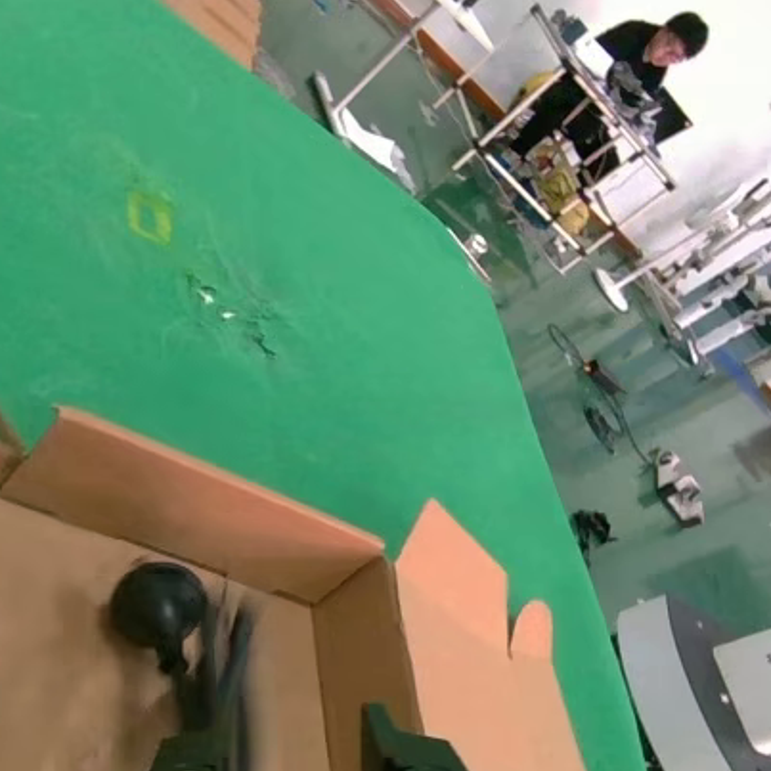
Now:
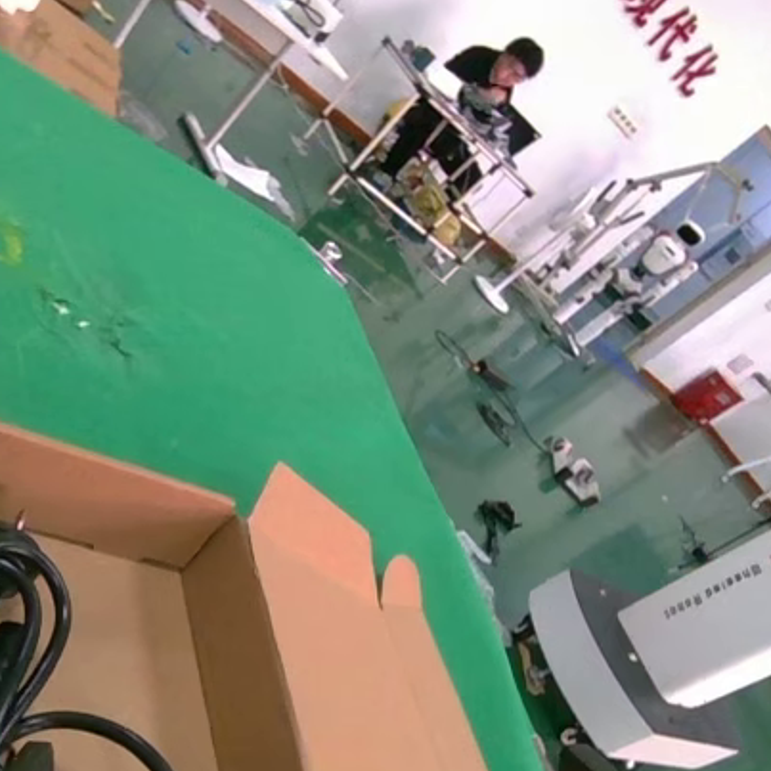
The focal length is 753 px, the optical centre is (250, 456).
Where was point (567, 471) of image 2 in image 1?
[671, 487]
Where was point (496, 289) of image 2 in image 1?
[617, 285]
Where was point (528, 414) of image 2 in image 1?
[634, 419]
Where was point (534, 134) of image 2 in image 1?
[685, 122]
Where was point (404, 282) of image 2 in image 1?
[520, 268]
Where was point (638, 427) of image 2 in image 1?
[750, 446]
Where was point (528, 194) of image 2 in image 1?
[669, 186]
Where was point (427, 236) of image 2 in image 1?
[551, 222]
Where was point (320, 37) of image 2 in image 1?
[469, 1]
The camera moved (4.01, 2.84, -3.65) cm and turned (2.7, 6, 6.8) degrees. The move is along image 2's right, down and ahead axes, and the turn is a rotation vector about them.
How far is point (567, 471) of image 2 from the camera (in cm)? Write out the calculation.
Match in image 1: (671, 487)
Lens distortion: small
Without the rotation = (671, 487) rotated by (-2.7, -6, -6.8) degrees = (576, 477)
Disparity in x = 576 − 567 = 9 px, too small to triangulate
Depth ≈ 375.7 cm
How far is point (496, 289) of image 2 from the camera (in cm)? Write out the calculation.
Match in image 1: (617, 285)
Lens distortion: small
Without the rotation = (617, 285) rotated by (-2.7, -6, -6.8) degrees = (502, 293)
Disparity in x = 502 − 496 = 6 px, too small to triangulate
Depth ≈ 531.5 cm
